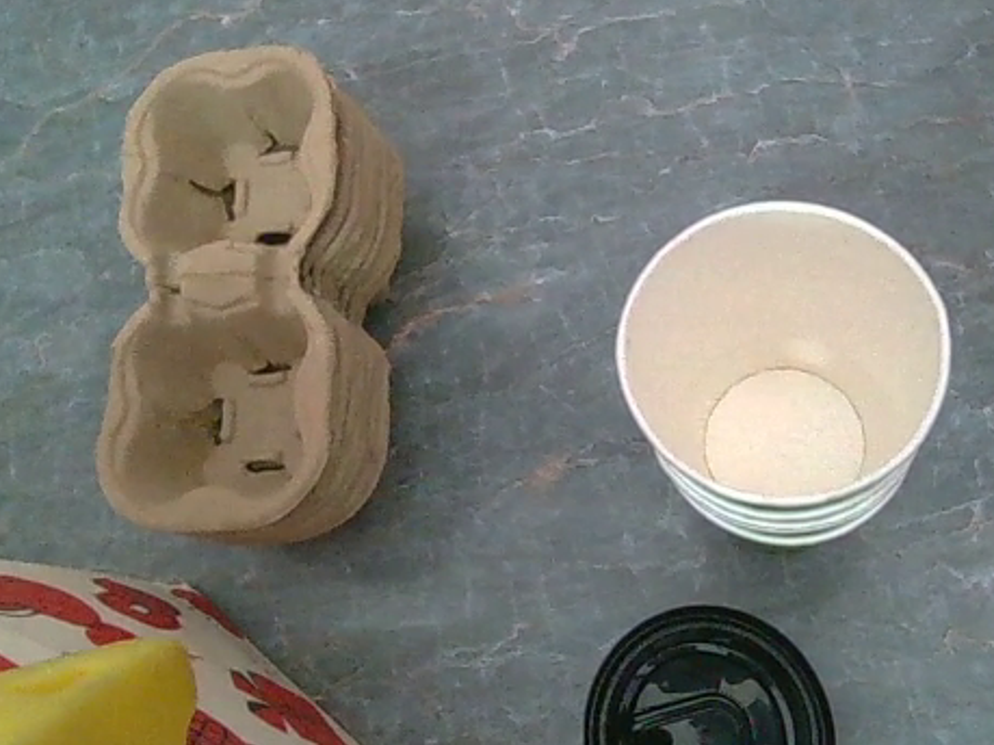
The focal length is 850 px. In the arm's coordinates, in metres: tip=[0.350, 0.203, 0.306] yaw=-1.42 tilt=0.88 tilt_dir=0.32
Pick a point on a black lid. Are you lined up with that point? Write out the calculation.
Black lid: at (709, 735)
Going straight down, the gripper lands at: (752, 716)
Gap right in the image ≈ -0.016 m
Gap up in the image ≈ -0.007 m
Image right, in the arm's axes = (cos(yaw), sin(yaw)) = (cos(-1.42), sin(-1.42)) = (0.150, -0.989)
Image up, in the arm's axes = (-sin(yaw), cos(yaw)) = (0.989, 0.150)
Move = gap right × image right + gap up × image up = -0.016 × (0.150, -0.989) + (-0.007) × (0.989, 0.150) = (-0.009, 0.015) m
Goal = tip + move = (0.350, 0.203) + (-0.009, 0.015) = (0.341, 0.218) m
Length of the move = √((-0.009)² + 0.015²) = 0.017 m
Lined up (within 0.02 m)? 0.017 < 0.02, so yes
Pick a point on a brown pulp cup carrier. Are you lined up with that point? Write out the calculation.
Brown pulp cup carrier: at (247, 410)
Going straight down, the gripper lands at: (752, 716)
Gap right in the image ≈ -0.222 m
Gap up in the image ≈ 0.132 m
Image right, in the arm's axes = (cos(yaw), sin(yaw)) = (cos(-1.42), sin(-1.42)) = (0.150, -0.989)
Image up, in the arm's axes = (-sin(yaw), cos(yaw)) = (0.989, 0.150)
Move = gap right × image right + gap up × image up = -0.222 × (0.150, -0.989) + 0.132 × (0.989, 0.150) = (0.097, 0.239) m
Goal = tip + move = (0.350, 0.203) + (0.097, 0.239) = (0.447, 0.442) m
Length of the move = √(0.097² + 0.239²) = 0.258 m
Lined up (within 0.02 m)? 0.258 ≥ 0.02, so no
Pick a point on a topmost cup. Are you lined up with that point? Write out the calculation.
Topmost cup: at (780, 345)
Going straight down, the gripper lands at: (752, 716)
Gap right in the image ≈ 0.022 m
Gap up in the image ≈ 0.129 m
Image right, in the arm's axes = (cos(yaw), sin(yaw)) = (cos(-1.42), sin(-1.42)) = (0.150, -0.989)
Image up, in the arm's axes = (-sin(yaw), cos(yaw)) = (0.989, 0.150)
Move = gap right × image right + gap up × image up = 0.022 × (0.150, -0.989) + 0.129 × (0.989, 0.150) = (0.131, -0.002) m
Goal = tip + move = (0.350, 0.203) + (0.131, -0.002) = (0.481, 0.201) m
Length of the move = √(0.131² + (-0.002)²) = 0.131 m
Lined up (within 0.02 m)? 0.131 ≥ 0.02, so no
